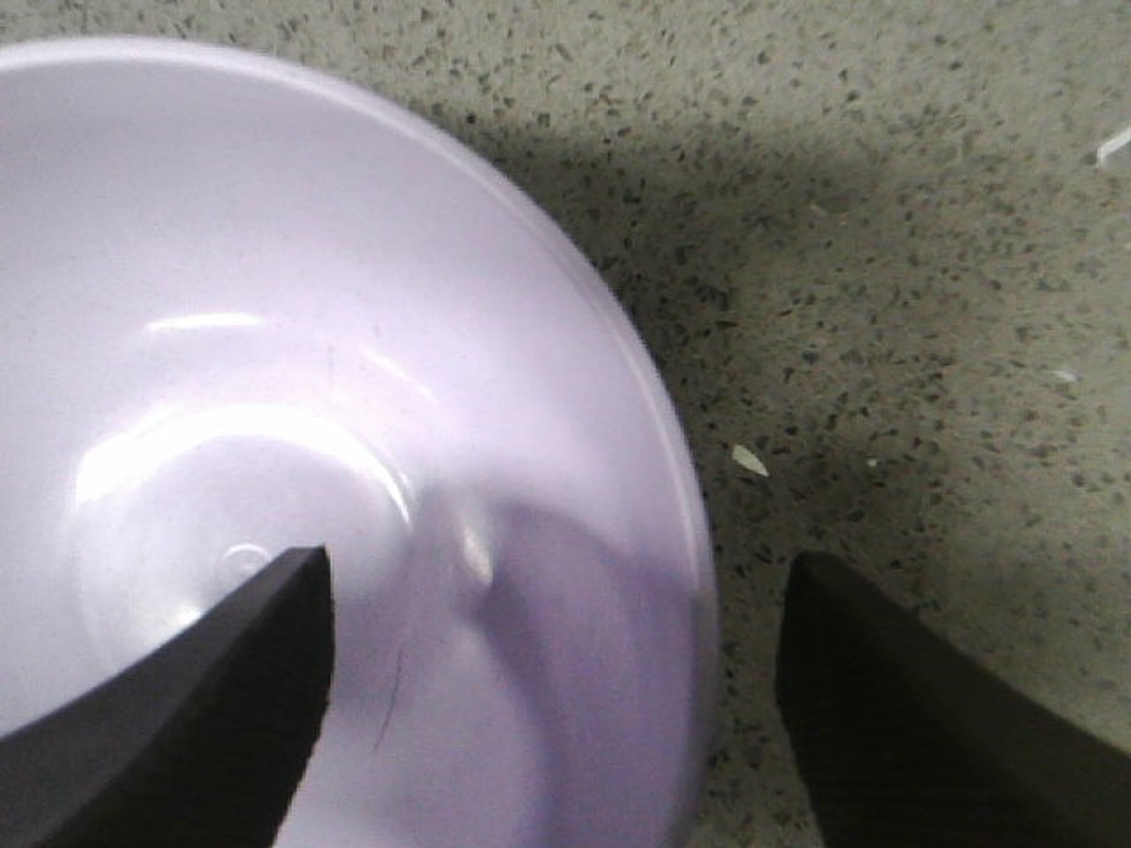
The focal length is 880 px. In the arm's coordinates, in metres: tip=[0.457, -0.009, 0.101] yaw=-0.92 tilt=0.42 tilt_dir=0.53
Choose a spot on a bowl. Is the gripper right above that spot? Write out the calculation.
Bowl: pixel (267, 354)
Where the gripper would land: (558, 596)
Error right in the picture ≈ -0.049 m
Error up in the picture ≈ 0.038 m
Picture right, in the arm's axes = (cos(yaw), sin(yaw)) = (cos(-0.92), sin(-0.92)) = (0.606, -0.796)
Picture up, in the arm's axes = (-sin(yaw), cos(yaw)) = (0.796, 0.606)
Move = error right × picture right + error up × picture up = -0.049 × (0.606, -0.796) + 0.038 × (0.796, 0.606) = (0.001, 0.062) m
Target = tip + move = (0.457, -0.009) + (0.001, 0.062) = (0.458, 0.053) m
Length of the move = √(0.001² + 0.062²) = 0.062 m
Lined up (within 0.02 m)? 0.062 ≥ 0.02, so no
